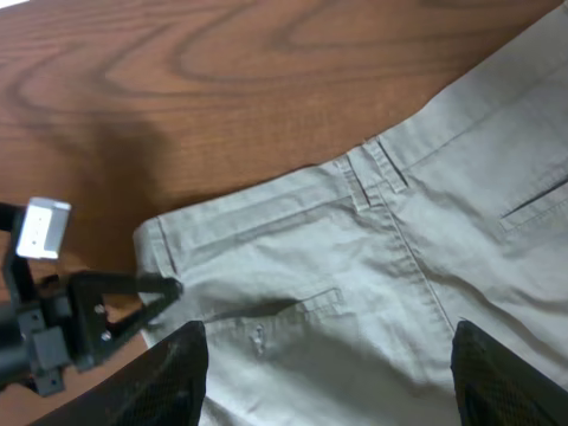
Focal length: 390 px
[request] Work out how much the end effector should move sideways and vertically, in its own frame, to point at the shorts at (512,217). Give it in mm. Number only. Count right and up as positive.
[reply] (137, -52)
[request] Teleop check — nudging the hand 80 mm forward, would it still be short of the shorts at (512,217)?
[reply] Yep
